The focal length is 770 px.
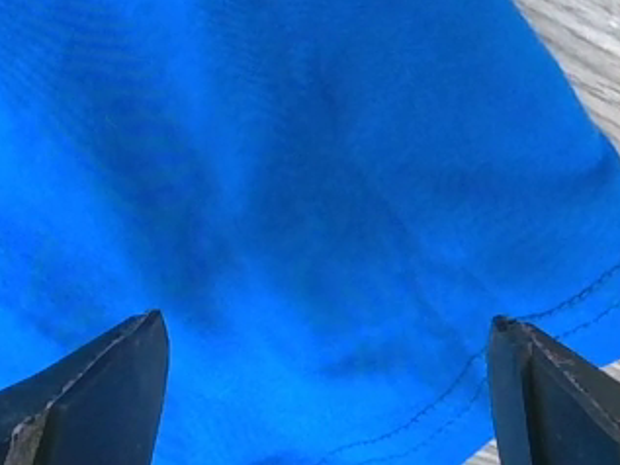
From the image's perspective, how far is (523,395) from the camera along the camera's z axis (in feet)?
0.428

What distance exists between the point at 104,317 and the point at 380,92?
0.076m

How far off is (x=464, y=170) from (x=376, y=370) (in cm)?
5.3

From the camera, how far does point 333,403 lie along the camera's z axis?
0.184 m

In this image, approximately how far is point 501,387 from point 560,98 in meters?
0.060

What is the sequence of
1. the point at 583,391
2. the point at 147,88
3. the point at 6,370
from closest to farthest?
the point at 583,391, the point at 147,88, the point at 6,370

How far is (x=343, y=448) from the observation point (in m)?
0.192

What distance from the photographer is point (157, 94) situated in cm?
14.8

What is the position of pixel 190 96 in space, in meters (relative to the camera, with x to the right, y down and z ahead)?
(-0.023, -0.026, 0.149)

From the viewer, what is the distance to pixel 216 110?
0.150m

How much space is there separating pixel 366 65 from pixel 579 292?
0.073 m

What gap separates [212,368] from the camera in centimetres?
17.8

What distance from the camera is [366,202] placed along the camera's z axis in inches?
6.41

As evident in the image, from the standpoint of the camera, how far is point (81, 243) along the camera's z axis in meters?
0.160

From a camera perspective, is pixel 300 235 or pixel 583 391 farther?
pixel 300 235

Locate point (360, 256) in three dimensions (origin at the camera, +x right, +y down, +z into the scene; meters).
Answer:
(0.011, 0.005, 0.169)

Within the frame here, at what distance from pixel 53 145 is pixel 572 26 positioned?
0.104 metres

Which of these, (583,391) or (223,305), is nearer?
(583,391)

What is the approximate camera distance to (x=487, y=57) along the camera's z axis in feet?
0.486

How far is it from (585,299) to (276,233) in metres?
0.073

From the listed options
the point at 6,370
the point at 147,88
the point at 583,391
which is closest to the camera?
the point at 583,391

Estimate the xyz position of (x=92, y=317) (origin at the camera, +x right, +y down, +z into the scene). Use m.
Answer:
(-0.047, 0.018, 0.168)
